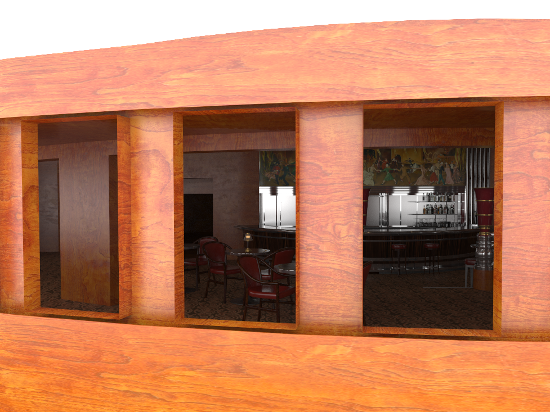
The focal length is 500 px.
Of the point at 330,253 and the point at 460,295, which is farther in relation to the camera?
the point at 460,295

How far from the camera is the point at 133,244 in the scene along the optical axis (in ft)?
12.0

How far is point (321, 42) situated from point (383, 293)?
17.4 feet

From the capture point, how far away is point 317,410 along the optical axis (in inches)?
124

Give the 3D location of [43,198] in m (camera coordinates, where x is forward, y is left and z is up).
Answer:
(13.68, 6.32, 0.21)

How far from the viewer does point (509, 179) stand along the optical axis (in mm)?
3168

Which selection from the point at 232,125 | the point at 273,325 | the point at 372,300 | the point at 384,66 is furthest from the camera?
the point at 372,300

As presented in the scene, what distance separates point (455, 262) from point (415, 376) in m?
10.7

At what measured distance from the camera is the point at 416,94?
302 centimetres

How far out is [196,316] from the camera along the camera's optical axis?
6194 millimetres

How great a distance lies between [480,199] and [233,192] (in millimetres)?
8442

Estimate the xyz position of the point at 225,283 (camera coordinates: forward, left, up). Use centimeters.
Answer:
(697, 69, -108)

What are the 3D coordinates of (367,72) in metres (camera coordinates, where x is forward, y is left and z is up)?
(3.06, -0.57, 0.82)

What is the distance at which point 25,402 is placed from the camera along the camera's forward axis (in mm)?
3709

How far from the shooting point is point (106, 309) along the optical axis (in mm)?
6559

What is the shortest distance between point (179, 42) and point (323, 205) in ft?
4.71

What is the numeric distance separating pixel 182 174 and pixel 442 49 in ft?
6.17

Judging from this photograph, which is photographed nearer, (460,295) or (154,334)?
(154,334)

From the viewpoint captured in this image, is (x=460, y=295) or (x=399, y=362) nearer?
(x=399, y=362)

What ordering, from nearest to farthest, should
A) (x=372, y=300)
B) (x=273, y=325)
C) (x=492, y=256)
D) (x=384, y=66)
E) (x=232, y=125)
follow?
(x=384, y=66), (x=273, y=325), (x=232, y=125), (x=372, y=300), (x=492, y=256)

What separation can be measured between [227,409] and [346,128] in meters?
2.01

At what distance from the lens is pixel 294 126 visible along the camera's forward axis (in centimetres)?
544

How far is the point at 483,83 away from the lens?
2.96m
